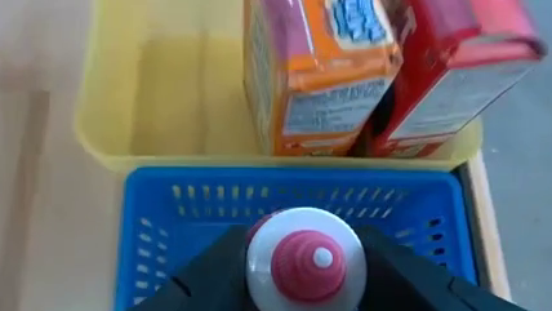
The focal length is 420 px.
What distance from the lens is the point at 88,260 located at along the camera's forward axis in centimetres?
22.2

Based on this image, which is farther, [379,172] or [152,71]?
[152,71]

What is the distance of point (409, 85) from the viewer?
0.16 meters

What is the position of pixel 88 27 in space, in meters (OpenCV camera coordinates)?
(-0.123, -0.083, 0.276)

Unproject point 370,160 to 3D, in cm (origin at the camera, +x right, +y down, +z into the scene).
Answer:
(4.2, 0.2, 18.9)

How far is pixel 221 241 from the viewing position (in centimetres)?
9.4

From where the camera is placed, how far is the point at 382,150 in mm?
197

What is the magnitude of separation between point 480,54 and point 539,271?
4.092ft

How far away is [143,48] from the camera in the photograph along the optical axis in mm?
274

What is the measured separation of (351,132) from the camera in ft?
0.58

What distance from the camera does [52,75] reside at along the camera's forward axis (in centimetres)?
26.1

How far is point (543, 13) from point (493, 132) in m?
0.55

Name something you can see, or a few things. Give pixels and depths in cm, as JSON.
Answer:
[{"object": "red cap", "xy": [297, 266], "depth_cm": 8.6}]

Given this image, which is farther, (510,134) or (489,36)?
(510,134)

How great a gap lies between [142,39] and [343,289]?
238mm

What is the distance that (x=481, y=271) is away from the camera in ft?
0.76

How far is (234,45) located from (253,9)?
113mm

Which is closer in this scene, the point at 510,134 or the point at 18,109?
the point at 18,109
